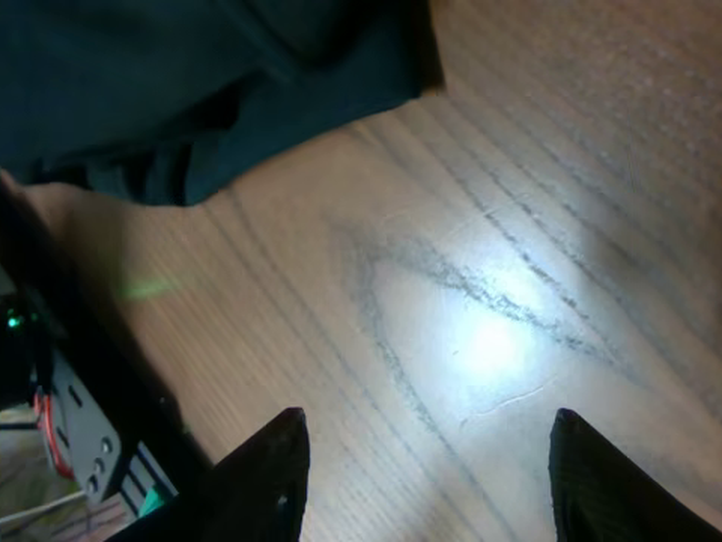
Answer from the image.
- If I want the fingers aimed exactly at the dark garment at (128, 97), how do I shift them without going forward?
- 11.3 cm left and 5.5 cm up
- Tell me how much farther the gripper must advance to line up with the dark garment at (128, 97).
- approx. 11.7 cm
